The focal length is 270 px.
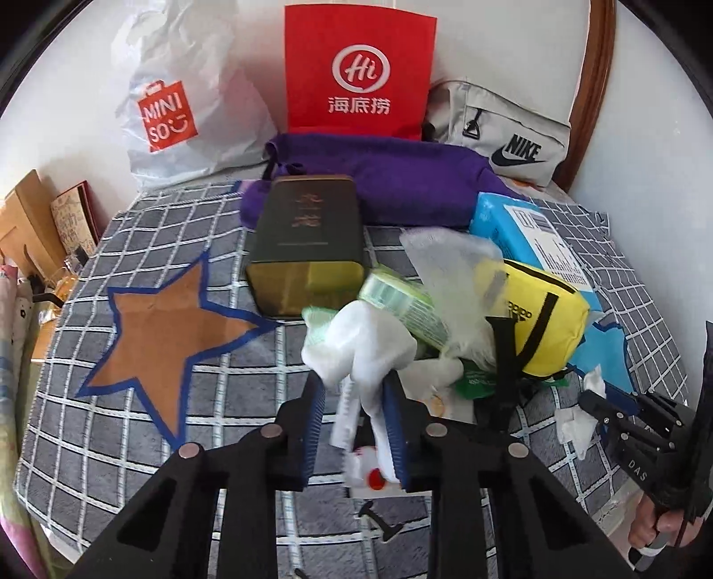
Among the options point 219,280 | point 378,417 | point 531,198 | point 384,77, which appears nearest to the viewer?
point 378,417

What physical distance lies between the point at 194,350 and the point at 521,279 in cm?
25.2

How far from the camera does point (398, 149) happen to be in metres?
0.392

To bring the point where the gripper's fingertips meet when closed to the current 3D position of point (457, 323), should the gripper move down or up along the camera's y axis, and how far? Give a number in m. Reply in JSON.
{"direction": "up", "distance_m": 0.027}

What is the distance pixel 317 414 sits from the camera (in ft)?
0.303

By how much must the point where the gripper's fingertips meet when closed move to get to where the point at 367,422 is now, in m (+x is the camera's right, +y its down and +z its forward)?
(0.008, 0.021, -0.002)

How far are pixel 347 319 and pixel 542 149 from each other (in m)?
0.561

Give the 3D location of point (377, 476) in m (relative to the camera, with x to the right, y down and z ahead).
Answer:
(0.012, 0.081, 0.115)

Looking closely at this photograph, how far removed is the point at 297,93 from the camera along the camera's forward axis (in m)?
0.315

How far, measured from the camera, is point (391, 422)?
8.9cm

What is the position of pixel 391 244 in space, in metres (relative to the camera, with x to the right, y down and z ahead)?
(0.039, -0.065, 0.268)

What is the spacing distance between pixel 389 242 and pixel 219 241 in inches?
6.97

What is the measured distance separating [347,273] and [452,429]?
0.120m

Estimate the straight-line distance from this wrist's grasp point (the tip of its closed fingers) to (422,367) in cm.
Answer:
3.9

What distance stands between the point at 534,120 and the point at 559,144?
91mm

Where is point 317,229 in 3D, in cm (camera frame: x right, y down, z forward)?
(-2.4, -5.4, 18.0)

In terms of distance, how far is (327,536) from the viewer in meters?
0.118

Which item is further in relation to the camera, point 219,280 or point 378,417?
point 219,280

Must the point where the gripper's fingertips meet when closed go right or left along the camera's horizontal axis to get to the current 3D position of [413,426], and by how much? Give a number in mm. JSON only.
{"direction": "right", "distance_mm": 19}

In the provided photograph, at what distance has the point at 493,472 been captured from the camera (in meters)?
0.058

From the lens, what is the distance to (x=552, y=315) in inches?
6.00

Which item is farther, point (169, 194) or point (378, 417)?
point (169, 194)

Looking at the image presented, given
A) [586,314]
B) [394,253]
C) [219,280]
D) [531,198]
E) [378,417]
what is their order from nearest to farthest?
[378,417] < [586,314] < [219,280] < [394,253] < [531,198]

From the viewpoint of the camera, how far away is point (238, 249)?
0.247 meters

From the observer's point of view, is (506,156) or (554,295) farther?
(506,156)

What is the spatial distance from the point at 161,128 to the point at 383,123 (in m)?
0.339

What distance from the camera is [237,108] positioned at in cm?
27.5
